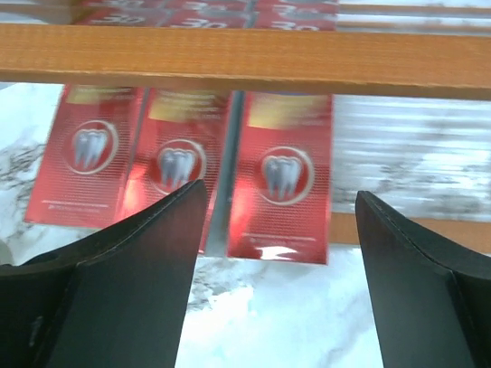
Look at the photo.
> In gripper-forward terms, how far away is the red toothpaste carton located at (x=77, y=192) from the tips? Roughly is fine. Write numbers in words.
three centimetres
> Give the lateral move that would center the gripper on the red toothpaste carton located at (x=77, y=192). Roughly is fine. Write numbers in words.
twelve centimetres to the left
